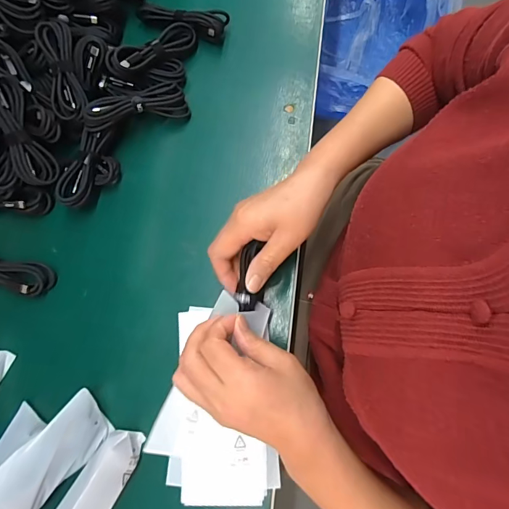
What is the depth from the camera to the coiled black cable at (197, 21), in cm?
45.6
